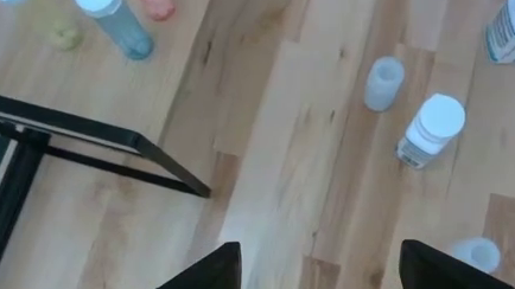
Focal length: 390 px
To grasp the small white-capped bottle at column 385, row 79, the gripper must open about 31 millimeters.
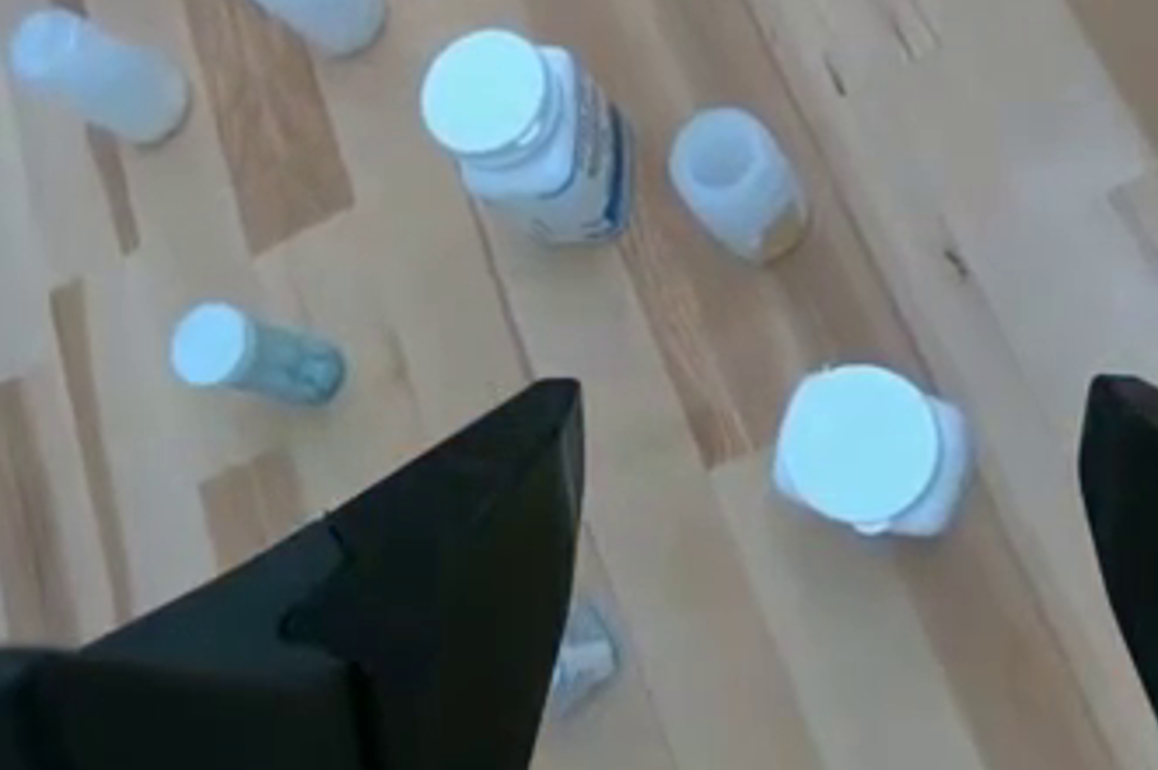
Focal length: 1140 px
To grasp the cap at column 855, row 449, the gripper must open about 40 millimeters.
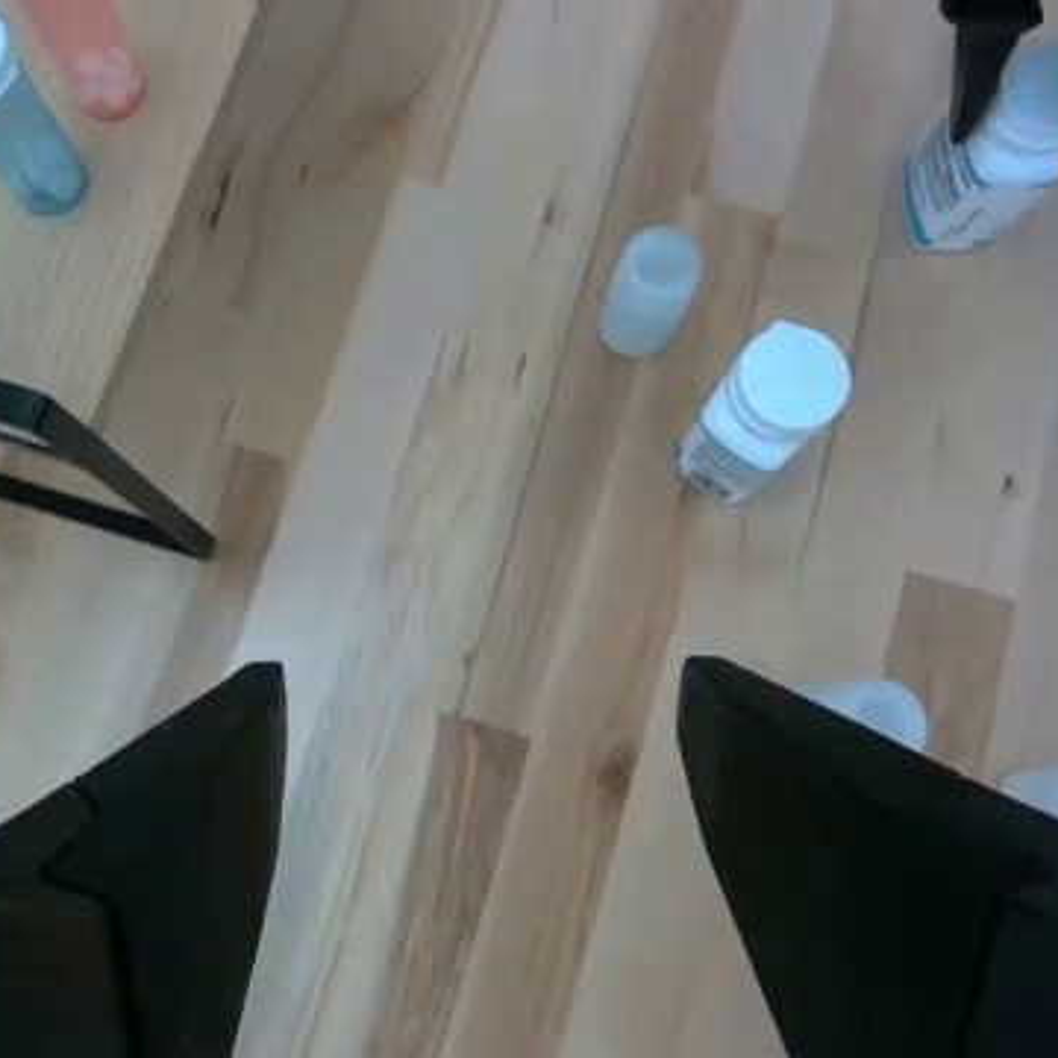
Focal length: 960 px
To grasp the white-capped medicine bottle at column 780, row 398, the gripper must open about 36 millimeters.
